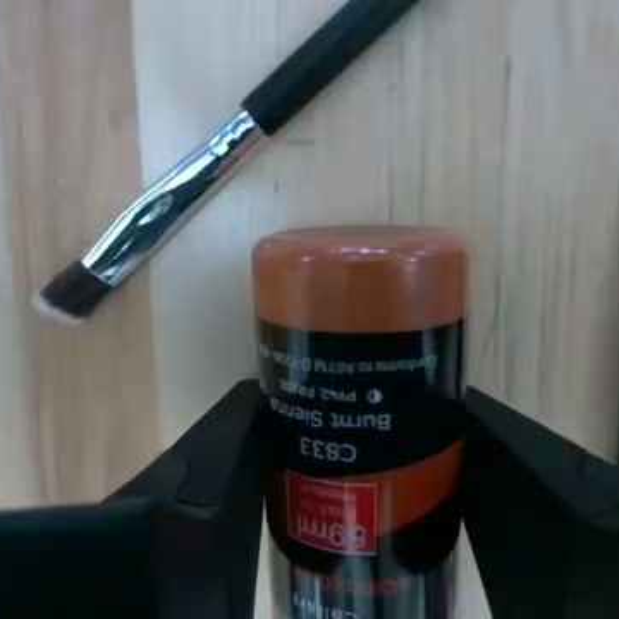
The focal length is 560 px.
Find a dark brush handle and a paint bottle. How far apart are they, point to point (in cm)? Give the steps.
Dark brush handle: pixel (305, 86), depth: about 8.9 cm
Paint bottle: pixel (358, 286), depth: about 7.3 cm
Difference in the image plane: about 3.4 cm
Depth difference = 8.9 - 7.3 = 1.6 cm
Distance = sqrt(difference in the image plane^2 + depth difference^2) = sqrt(3.4^2 + 1.6^2) = 3.8 cm
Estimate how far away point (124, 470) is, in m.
0.110
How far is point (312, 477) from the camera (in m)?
0.081
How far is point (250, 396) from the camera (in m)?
0.091
